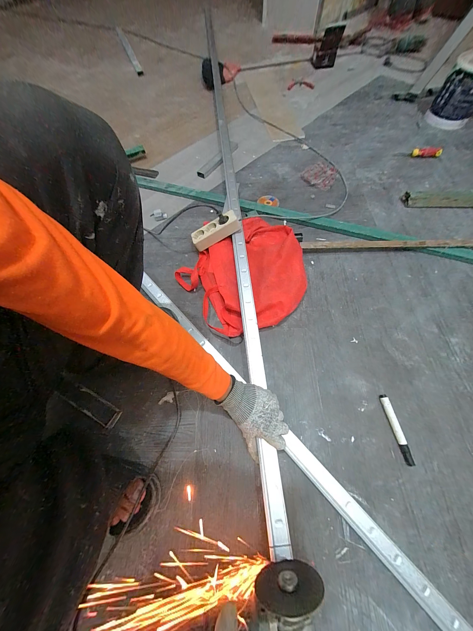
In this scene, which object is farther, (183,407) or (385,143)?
(385,143)

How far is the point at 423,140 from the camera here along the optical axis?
90.4 cm

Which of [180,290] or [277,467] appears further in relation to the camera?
[180,290]

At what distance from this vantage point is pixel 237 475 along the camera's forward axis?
0.46 metres

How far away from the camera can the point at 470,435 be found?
47.1cm

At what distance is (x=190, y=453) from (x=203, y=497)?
84mm

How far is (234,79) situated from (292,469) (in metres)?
2.00

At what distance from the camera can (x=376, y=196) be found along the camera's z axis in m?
0.81

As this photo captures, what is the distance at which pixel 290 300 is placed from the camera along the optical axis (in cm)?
57.1

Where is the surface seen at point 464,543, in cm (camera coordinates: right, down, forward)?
(43.9, 43.9, 40.3)

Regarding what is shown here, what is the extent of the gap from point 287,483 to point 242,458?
10.6cm

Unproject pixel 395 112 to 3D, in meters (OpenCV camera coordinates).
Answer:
(0.768, -0.980, 1.007)

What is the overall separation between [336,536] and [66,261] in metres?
0.64

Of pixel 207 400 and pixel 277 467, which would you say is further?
pixel 207 400

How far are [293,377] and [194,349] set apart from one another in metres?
0.31

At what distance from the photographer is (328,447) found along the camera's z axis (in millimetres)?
470

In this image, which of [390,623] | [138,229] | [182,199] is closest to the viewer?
[138,229]

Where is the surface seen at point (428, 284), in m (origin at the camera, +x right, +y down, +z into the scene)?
(0.587, -0.095, 0.638)

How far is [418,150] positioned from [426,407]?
1.03 metres

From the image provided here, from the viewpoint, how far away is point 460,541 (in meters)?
0.40

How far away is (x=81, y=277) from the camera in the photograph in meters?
0.21

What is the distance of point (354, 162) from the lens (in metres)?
0.91

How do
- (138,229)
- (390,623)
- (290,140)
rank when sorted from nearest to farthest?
(138,229) → (390,623) → (290,140)
